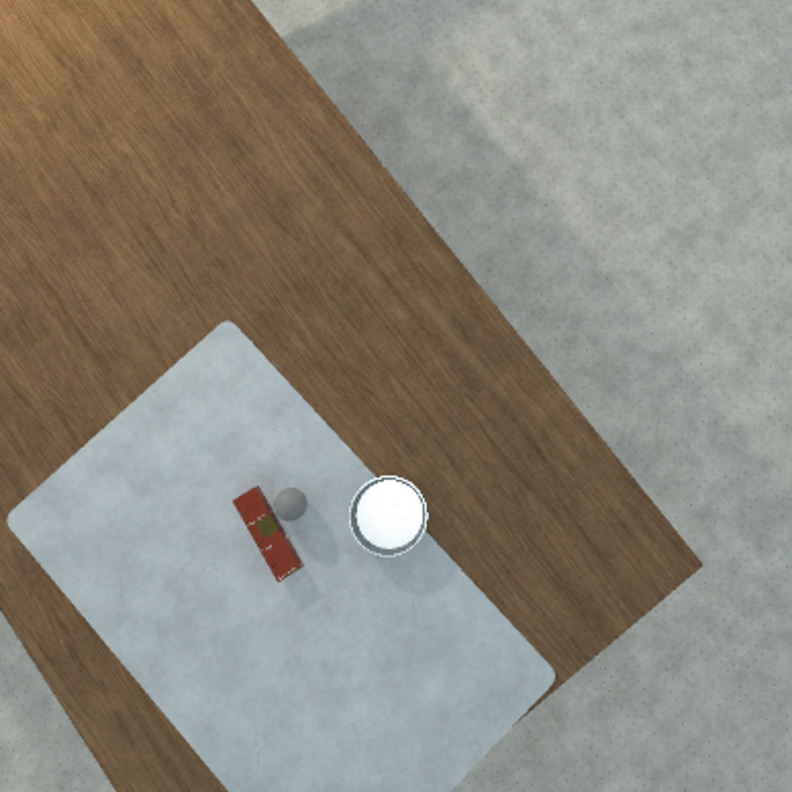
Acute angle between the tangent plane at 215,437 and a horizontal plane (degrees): 0 degrees
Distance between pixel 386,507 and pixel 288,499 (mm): 128 mm
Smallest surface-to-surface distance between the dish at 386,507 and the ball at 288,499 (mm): 57 mm
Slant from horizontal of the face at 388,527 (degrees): 0 degrees
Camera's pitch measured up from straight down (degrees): 6 degrees
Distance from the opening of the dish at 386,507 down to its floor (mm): 24 mm
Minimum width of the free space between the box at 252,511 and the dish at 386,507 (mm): 80 mm
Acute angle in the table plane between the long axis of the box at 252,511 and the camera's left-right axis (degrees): 59 degrees
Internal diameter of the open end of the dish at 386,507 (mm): 98 mm
